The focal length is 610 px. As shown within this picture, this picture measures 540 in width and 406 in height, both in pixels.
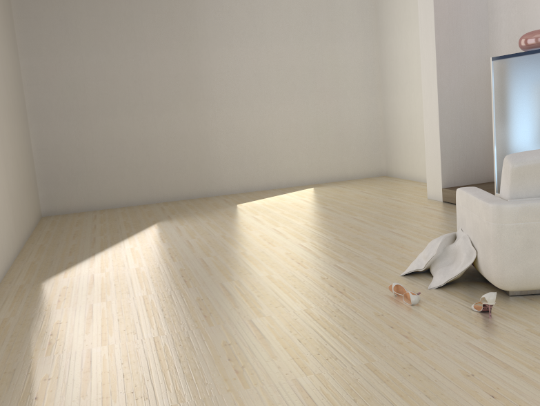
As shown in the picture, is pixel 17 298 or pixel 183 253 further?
pixel 183 253

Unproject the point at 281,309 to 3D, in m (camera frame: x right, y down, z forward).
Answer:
(0.07, 0.65, 3.76)

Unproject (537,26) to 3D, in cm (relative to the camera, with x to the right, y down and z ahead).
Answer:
(277, -182, 622)

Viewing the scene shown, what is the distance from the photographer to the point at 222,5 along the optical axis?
30.0 feet

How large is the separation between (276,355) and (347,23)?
765 cm

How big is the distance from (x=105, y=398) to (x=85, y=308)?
1505 mm

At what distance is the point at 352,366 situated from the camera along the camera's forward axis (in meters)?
2.84

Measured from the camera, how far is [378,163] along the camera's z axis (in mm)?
10124

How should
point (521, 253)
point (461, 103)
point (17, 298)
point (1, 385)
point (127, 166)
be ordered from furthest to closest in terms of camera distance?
point (127, 166) > point (461, 103) > point (17, 298) > point (521, 253) > point (1, 385)

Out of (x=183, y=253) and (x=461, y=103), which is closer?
(x=183, y=253)

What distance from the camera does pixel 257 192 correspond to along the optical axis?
30.8ft

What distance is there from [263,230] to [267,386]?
364cm

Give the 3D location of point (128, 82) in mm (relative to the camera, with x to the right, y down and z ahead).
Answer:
(-2039, -1739, 8927)

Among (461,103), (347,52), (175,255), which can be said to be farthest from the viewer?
(347,52)

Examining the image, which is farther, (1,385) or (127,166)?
(127,166)

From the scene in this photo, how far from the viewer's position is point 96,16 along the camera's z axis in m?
8.71

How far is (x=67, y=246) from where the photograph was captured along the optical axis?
21.2 feet

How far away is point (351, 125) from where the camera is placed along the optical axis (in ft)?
32.5

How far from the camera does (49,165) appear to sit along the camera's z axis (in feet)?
28.8

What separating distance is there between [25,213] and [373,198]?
13.8 feet

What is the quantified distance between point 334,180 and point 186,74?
2.89 meters

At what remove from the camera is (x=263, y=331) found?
3.42 meters

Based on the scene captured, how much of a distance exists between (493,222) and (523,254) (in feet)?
0.80
